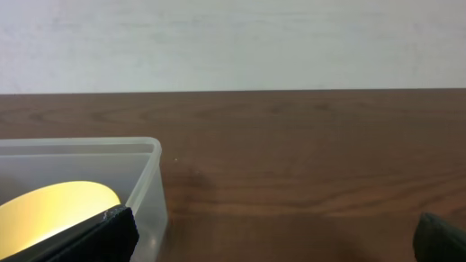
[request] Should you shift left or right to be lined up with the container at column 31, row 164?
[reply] Left.
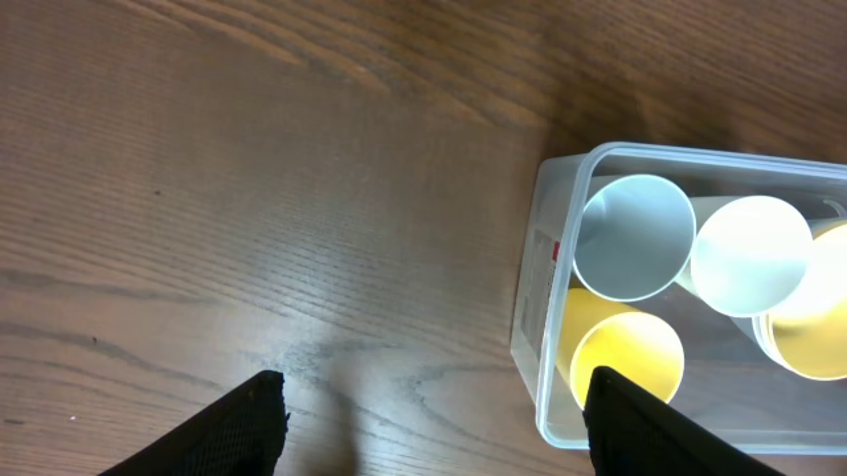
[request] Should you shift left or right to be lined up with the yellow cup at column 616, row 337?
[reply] Right.
